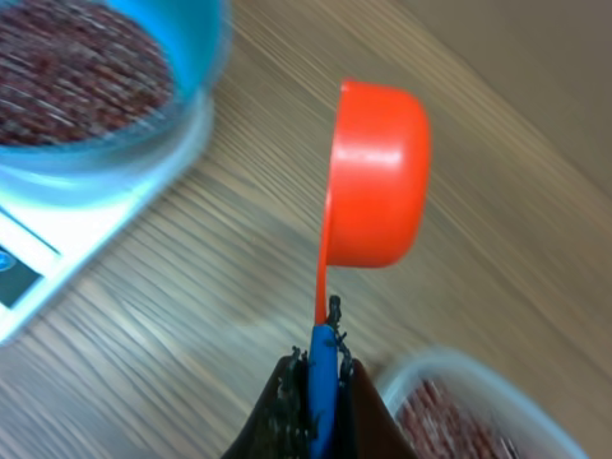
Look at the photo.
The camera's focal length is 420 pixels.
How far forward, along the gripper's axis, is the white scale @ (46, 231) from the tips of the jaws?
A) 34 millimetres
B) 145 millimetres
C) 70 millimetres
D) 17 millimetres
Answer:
B
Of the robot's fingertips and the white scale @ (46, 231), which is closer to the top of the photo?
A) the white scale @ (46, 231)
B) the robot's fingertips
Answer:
A
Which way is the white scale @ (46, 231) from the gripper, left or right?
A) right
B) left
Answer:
B
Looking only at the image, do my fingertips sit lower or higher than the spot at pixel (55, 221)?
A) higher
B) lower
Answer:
B
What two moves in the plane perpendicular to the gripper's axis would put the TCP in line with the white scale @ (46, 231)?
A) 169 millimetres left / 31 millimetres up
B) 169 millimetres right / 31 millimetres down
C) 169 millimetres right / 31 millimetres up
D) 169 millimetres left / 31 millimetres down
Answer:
D
